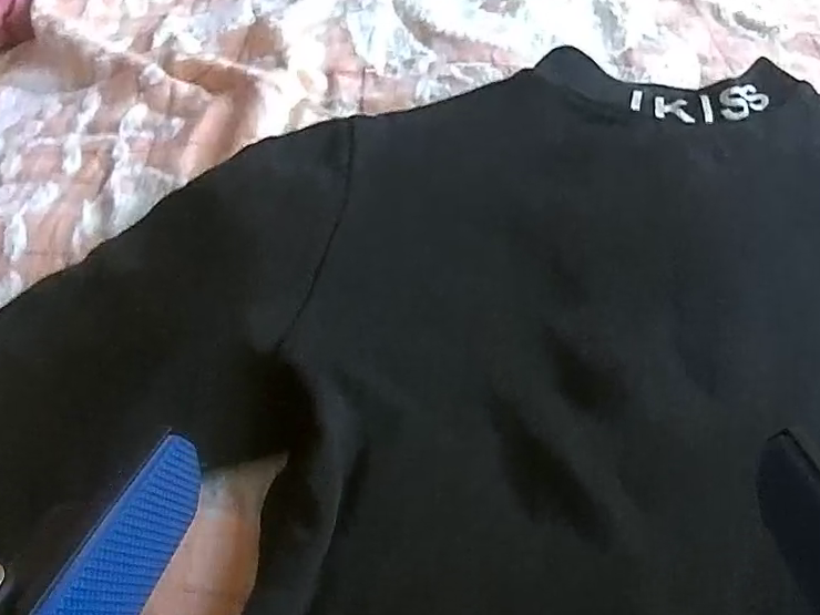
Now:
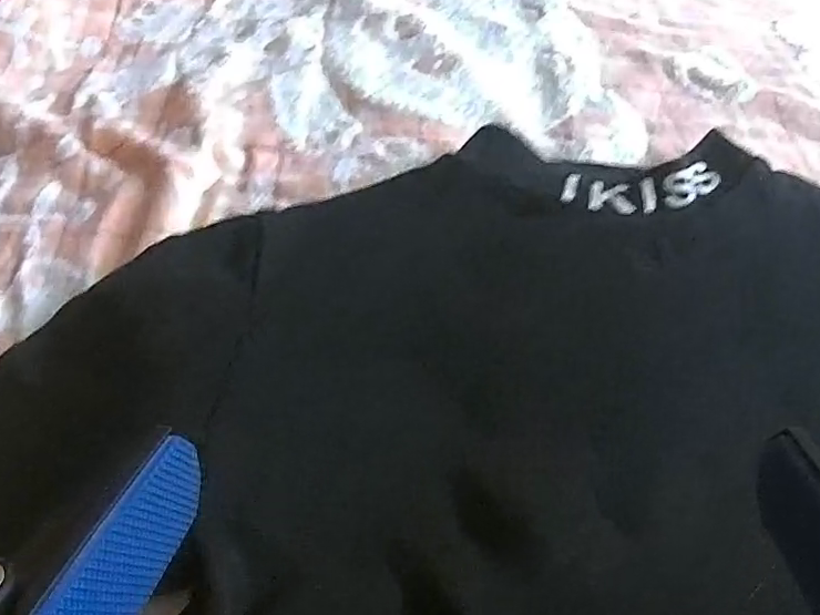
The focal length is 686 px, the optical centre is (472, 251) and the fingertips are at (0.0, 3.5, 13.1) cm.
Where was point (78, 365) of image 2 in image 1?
[168, 257]
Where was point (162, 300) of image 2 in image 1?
[256, 194]
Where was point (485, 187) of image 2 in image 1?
[559, 98]
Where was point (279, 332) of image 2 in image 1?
[375, 216]
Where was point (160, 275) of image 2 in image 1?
[254, 172]
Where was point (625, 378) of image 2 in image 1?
[697, 256]
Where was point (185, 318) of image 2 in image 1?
[280, 208]
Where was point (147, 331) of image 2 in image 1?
[241, 221]
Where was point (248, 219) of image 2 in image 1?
[341, 123]
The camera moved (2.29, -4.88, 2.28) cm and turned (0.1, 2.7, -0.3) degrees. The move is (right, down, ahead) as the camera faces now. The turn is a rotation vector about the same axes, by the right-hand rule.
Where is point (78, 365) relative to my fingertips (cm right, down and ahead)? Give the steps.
Match in image 1: (168, 257)
Lens distortion: too large to triangulate
Estimated depth ~ 25.1 cm
Right of the camera ~ -16.6 cm
Down from the camera ~ 4.8 cm
Offset = (right, down, depth) - fingertips = (-16.6, 4.8, 25.1) - (0.0, 3.5, 13.1) = (-16.6, 1.3, 12.0) cm
If I closed now, would that point be between the fingertips? no
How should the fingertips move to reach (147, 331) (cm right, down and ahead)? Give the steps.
Match in image 1: (241, 221)
Lens distortion: too large to triangulate
Estimated depth ~ 26.0 cm
Right of the camera ~ -13.4 cm
Down from the camera ~ 3.4 cm
Offset = (right, down, depth) - fingertips = (-13.4, 3.4, 26.0) - (0.0, 3.5, 13.1) = (-13.4, -0.1, 12.9) cm
If I closed now, would that point be between the fingertips? no
